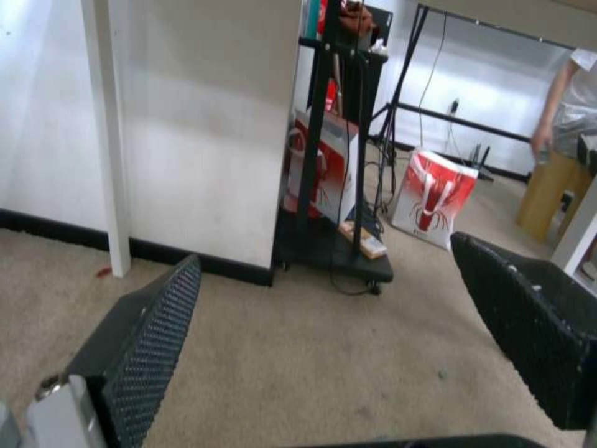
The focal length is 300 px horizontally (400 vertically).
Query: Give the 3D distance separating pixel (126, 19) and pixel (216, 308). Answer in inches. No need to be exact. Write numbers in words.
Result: twenty-three inches
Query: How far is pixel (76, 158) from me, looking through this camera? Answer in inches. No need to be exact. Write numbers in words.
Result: thirty-three inches
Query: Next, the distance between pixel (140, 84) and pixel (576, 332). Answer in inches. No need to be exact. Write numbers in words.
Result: thirty-five inches
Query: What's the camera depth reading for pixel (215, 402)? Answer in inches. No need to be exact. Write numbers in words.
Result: twenty-five inches
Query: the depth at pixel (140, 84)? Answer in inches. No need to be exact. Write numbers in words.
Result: thirty inches
